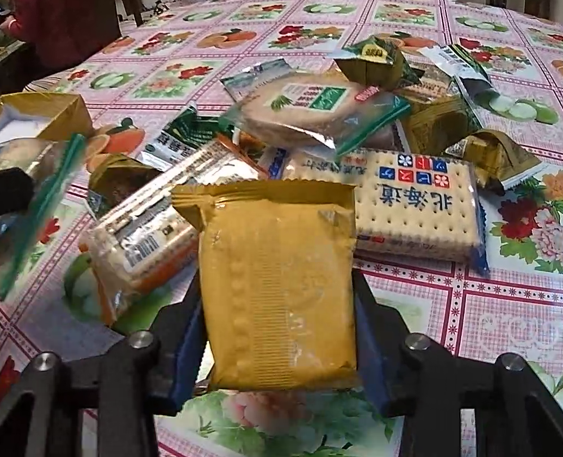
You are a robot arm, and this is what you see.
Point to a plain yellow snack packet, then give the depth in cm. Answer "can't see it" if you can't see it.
(280, 271), 9.2 centimetres

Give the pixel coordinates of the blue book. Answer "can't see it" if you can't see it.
can't see it

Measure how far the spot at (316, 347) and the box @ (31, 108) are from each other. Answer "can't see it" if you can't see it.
44.9 centimetres

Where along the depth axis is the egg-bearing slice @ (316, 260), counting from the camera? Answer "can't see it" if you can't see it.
can't see it

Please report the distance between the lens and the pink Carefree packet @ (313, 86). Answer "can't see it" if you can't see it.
can't see it

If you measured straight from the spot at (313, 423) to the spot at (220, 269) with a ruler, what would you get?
8.1 centimetres

